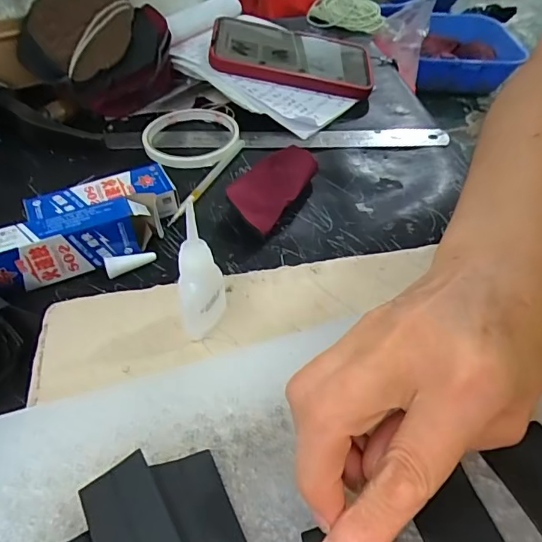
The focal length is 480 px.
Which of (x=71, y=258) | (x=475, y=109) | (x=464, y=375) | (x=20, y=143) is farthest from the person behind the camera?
(x=475, y=109)

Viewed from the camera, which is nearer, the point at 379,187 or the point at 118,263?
the point at 118,263

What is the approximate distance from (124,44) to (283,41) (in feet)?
0.536

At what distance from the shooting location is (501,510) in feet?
0.584

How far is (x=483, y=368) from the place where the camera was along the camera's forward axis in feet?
0.499

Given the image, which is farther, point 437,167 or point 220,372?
point 437,167

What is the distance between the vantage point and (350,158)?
1.391 ft

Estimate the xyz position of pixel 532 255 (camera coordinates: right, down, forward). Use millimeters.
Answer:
(113, -7, 205)

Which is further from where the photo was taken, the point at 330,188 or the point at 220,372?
the point at 330,188

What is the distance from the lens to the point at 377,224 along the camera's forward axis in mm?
355

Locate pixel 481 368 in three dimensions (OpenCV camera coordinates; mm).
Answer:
(67, 31, 152)

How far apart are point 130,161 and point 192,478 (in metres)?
0.325

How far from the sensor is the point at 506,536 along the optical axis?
0.172 meters

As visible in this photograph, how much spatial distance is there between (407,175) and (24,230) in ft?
0.961

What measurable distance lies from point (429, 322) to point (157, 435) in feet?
0.395

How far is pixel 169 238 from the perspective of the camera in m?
0.351

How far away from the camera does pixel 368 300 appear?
27.4 cm

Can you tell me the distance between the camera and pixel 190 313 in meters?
0.242

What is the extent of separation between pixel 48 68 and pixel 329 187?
0.948 feet

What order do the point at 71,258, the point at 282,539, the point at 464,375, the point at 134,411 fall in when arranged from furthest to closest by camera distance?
the point at 71,258 > the point at 134,411 > the point at 282,539 > the point at 464,375

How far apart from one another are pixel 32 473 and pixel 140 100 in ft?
1.182

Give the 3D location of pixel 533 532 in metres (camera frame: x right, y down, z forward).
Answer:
(0.095, 0.095, 0.172)

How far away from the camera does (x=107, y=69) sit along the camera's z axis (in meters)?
0.427
